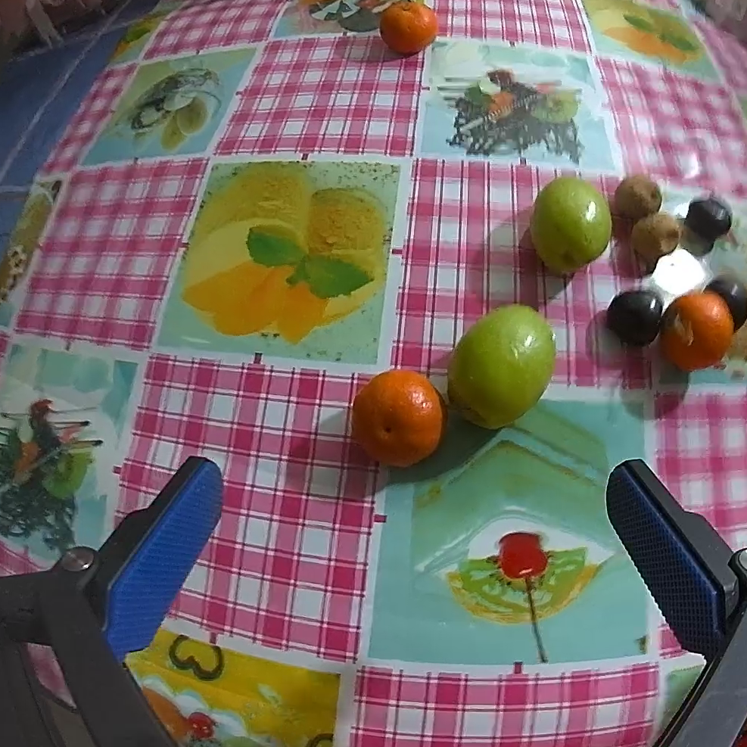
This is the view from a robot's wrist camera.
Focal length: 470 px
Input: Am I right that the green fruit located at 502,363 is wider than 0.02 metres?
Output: yes
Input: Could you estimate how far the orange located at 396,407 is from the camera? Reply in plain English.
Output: 0.165 metres, roughly.
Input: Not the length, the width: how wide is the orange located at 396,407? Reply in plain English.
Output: Something like 0.035 metres.
